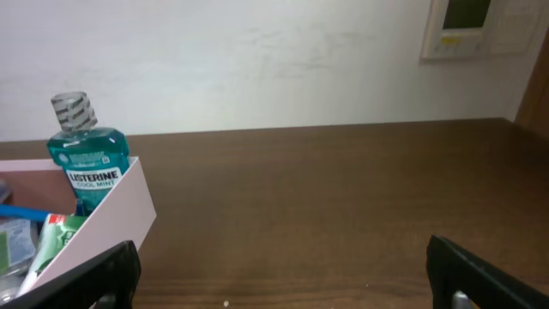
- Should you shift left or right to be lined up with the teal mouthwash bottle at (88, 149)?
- left
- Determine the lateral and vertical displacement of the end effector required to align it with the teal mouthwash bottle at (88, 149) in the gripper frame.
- left 19.1 centimeters / down 4.4 centimeters
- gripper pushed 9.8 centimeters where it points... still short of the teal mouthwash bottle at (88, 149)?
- yep
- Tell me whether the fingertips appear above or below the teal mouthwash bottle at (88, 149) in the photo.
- below
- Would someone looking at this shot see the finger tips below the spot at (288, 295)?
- nope
